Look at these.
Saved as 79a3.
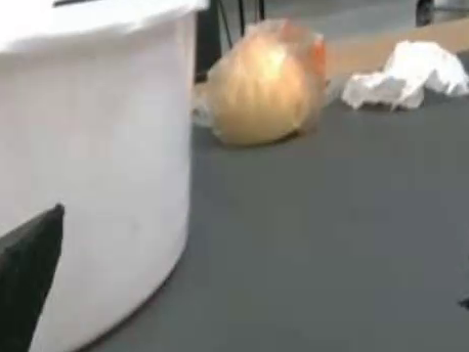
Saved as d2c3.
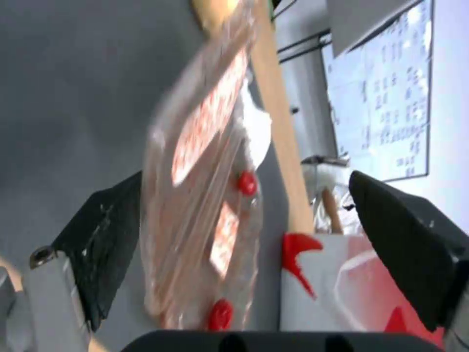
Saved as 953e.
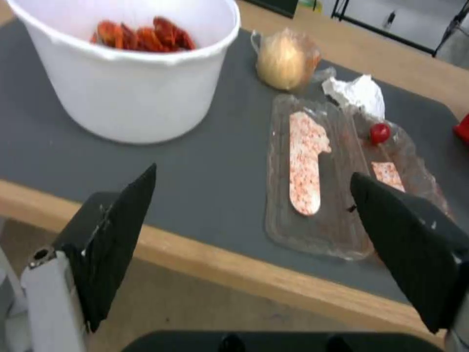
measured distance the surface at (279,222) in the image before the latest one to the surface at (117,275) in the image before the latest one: 17.3 inches
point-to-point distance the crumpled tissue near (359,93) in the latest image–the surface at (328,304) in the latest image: 12.0 inches
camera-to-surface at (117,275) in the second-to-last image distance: 3.5 inches
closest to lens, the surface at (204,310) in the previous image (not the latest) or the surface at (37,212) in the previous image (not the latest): the surface at (37,212) in the previous image (not the latest)
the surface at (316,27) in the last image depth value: 24.3 inches
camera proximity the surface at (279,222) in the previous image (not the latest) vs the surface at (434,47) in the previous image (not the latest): the surface at (279,222) in the previous image (not the latest)
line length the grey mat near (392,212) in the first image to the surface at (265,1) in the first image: 115.4 inches
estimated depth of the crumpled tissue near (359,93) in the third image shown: 16.2 inches
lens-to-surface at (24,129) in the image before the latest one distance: 4.5 inches
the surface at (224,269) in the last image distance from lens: 8.5 inches
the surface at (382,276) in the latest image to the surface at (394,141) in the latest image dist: 7.5 inches
